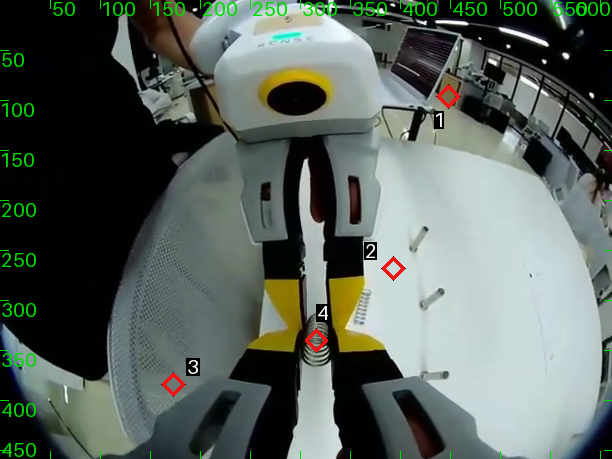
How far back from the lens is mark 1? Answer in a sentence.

From the viewpoint of this photo, mark 1 is 3284 millimeters away.

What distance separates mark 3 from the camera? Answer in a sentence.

The distance between the lens and mark 3 is 158 millimeters.

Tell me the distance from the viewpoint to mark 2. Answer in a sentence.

Mark 2 is at a depth of 316 millimeters.

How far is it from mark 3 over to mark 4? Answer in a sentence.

From mark 3 to mark 4 it is 198 millimeters.

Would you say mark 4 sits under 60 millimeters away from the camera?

No.

